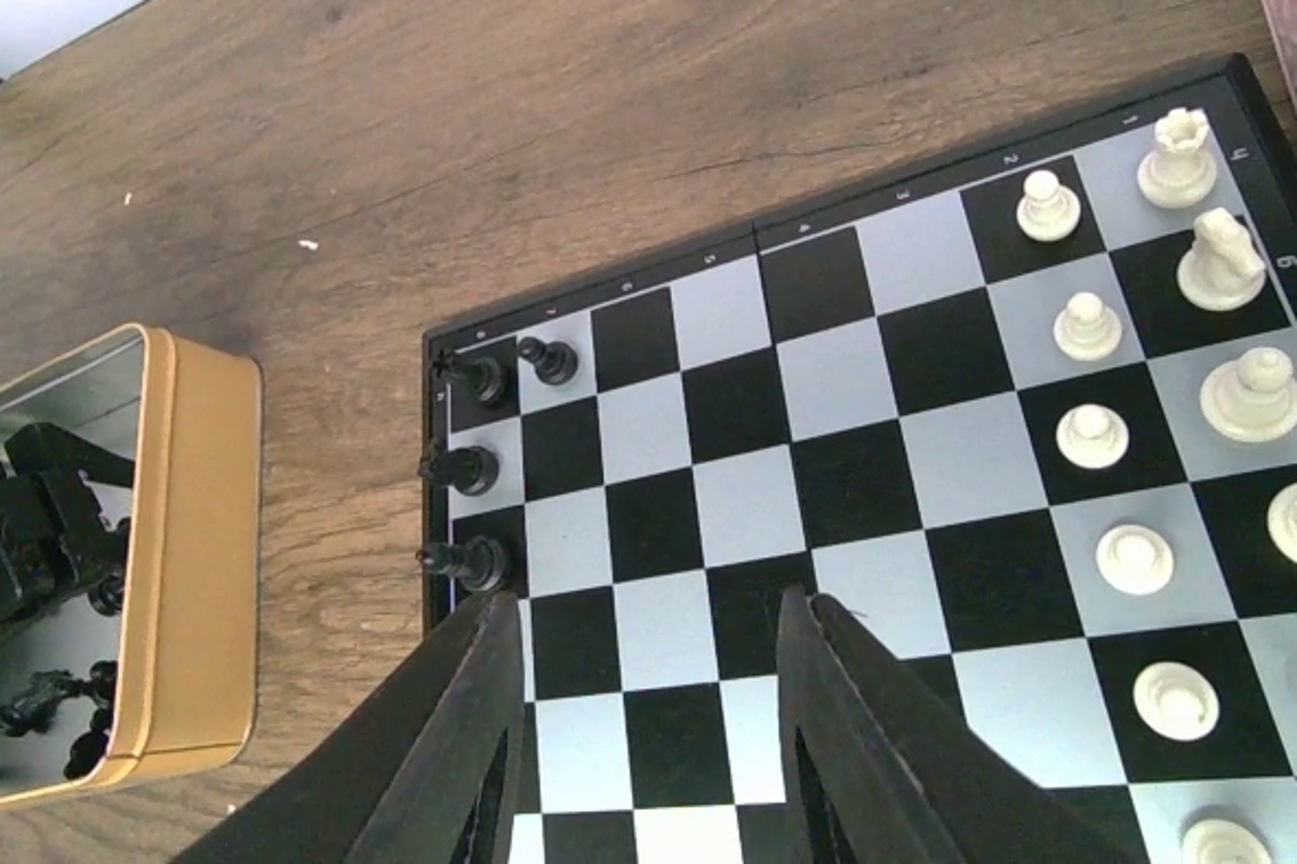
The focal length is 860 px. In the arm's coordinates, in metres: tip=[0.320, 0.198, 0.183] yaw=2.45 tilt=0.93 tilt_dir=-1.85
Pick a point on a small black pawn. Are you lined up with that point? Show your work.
Small black pawn: pixel (475, 567)
Spot straight below the gripper: (929, 669)
Offset right in the picture ≈ -0.137 m
Offset up in the picture ≈ 0.032 m
Picture right, in the arm's axes = (cos(yaw), sin(yaw)) = (cos(2.45), sin(2.45)) = (-0.770, 0.638)
Picture up, in the arm's axes = (-sin(yaw), cos(yaw)) = (-0.638, -0.770)
Move = offset right × picture right + offset up × picture up = -0.137 × (-0.770, 0.638) + 0.032 × (-0.638, -0.770) = (0.085, -0.112) m
Target = tip + move = (0.320, 0.198) + (0.085, -0.112) = (0.405, 0.086) m
Distance to move = √(0.085² + (-0.112)²) = 0.141 m
Lined up (within 0.02 m)? 0.141 ≥ 0.02, so no
